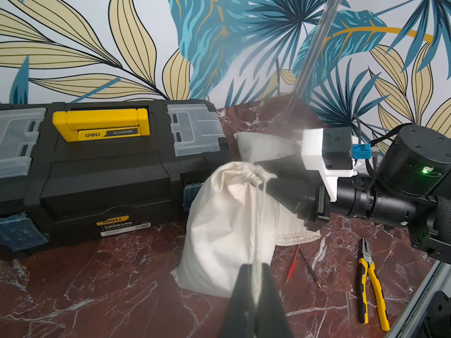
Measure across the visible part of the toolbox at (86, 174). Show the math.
Real span ≈ 23.5 cm
Edge pixels: (84, 103), (88, 240)
Span in the image = √((88 - 84)² + (240 - 103)²) = 137 px
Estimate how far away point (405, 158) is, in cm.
22.9
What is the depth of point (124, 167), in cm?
34.3
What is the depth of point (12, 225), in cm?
30.0
